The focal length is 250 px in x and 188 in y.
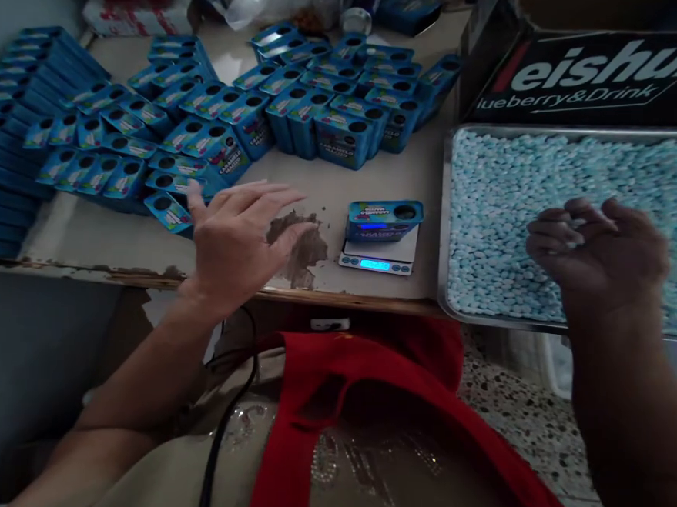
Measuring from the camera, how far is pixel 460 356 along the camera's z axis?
41.8 cm

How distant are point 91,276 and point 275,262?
363 millimetres

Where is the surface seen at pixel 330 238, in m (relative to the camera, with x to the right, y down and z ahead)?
(-0.013, -0.030, 0.377)

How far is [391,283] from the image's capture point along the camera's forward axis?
0.36 meters

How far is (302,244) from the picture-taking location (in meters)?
0.38

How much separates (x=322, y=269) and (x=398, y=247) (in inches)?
4.71

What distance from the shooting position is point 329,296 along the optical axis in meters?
0.35

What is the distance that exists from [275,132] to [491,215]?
365 millimetres

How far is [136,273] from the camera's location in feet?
1.18

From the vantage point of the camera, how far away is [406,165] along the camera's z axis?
0.42 m

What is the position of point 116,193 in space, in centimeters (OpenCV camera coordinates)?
(-29.1, -10.4, 29.7)

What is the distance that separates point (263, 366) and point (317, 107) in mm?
458

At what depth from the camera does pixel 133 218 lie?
0.38m

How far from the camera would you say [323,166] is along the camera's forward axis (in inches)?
16.20

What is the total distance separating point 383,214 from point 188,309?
22.9 cm

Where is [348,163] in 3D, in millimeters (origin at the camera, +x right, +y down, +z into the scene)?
(16, -192, 399)

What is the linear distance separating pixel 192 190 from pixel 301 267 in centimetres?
19.7

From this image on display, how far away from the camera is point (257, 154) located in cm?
40.7
